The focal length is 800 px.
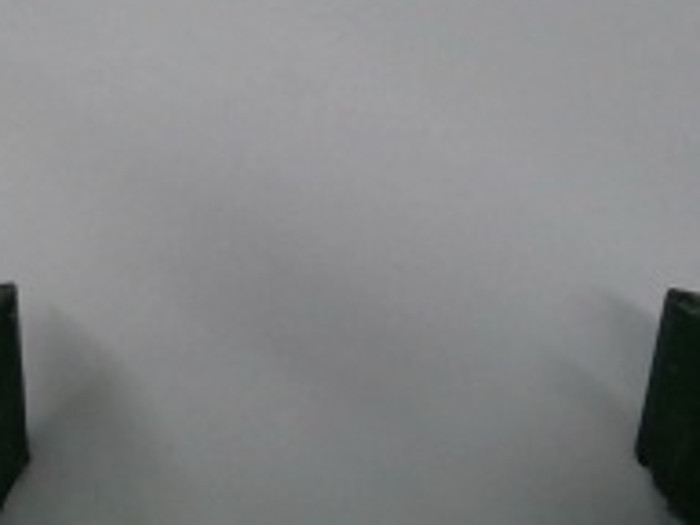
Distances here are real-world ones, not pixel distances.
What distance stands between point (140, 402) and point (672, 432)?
6.3cm

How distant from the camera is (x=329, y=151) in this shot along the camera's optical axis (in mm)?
125

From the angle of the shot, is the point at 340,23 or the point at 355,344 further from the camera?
the point at 340,23

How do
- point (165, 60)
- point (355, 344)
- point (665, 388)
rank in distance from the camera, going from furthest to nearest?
1. point (165, 60)
2. point (355, 344)
3. point (665, 388)

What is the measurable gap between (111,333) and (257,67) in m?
0.052

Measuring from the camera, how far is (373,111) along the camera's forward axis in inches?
5.08

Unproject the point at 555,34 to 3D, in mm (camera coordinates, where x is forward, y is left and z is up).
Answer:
(141, -35, 39)

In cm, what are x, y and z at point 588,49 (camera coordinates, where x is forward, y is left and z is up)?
(13.9, -4.0, 3.6)

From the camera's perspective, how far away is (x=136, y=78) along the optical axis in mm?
129

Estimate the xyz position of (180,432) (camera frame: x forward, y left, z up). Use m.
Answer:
(0.101, 0.022, -0.022)

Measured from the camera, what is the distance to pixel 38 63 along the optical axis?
0.129 m

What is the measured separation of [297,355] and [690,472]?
48 mm

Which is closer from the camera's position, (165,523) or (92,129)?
(165,523)

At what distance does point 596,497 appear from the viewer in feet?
0.337

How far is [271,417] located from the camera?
0.338 ft

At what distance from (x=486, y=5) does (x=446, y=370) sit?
0.069 meters

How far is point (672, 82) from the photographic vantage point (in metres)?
0.137

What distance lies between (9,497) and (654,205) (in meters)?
0.100

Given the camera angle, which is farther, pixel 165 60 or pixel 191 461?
pixel 165 60

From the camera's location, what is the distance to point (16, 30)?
13.1 centimetres

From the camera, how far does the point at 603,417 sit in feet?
0.353

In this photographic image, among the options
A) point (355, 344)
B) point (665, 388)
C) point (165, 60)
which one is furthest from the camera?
point (165, 60)
